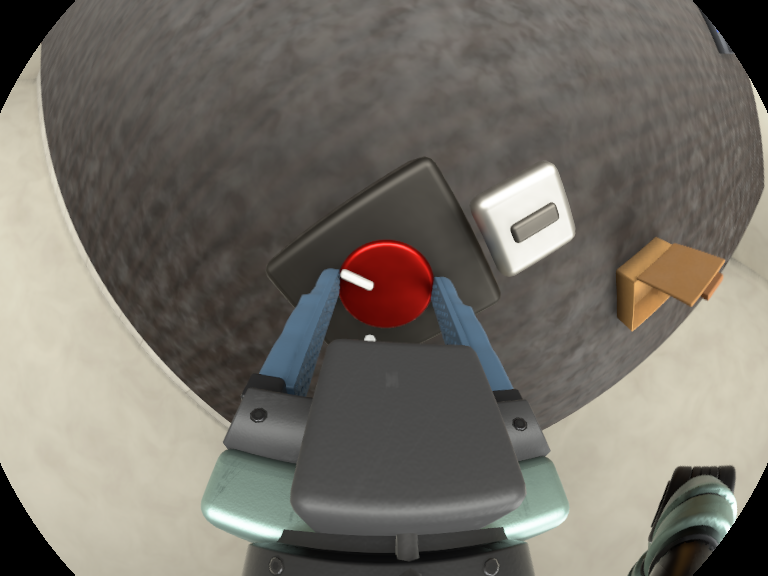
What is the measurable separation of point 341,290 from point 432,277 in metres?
0.061

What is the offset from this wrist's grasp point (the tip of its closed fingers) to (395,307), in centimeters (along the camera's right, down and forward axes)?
(0.6, 1.6, 0.5)

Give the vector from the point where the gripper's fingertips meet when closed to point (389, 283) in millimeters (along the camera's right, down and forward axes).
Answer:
(2, 0, -3)

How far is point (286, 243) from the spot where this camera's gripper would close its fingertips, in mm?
184

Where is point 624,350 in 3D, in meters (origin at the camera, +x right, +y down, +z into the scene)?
(0.564, 0.147, 0.394)

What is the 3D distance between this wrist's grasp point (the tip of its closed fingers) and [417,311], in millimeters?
29

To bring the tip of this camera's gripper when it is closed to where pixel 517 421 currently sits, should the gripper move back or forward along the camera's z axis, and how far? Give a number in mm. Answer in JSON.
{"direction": "back", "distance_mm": 114}

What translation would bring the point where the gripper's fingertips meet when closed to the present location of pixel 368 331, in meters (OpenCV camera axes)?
(-0.013, 0.035, 0.019)

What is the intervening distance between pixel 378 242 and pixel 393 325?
61 millimetres

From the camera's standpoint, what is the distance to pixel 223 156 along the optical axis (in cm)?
24.2

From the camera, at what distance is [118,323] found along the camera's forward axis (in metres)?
1.297

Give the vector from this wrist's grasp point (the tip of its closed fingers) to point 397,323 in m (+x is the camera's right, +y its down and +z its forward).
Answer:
(0.008, 0.028, 0.011)

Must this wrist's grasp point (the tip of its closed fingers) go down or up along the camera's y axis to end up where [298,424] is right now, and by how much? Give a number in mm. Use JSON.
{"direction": "down", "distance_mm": 35}

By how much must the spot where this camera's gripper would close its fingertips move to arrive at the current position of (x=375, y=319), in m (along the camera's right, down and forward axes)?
(-0.008, 0.025, 0.009)

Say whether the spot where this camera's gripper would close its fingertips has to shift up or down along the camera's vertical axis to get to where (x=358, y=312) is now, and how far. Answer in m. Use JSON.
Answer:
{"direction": "down", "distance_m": 0.019}

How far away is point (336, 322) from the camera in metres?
0.184

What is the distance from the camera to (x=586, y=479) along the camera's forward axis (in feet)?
3.738

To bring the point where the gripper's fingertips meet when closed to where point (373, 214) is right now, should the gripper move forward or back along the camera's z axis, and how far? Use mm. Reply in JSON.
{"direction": "back", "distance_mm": 19}

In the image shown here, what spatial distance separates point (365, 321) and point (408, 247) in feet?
0.200

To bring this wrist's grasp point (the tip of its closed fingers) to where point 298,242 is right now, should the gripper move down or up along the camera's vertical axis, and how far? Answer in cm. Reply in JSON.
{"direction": "up", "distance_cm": 2.8}
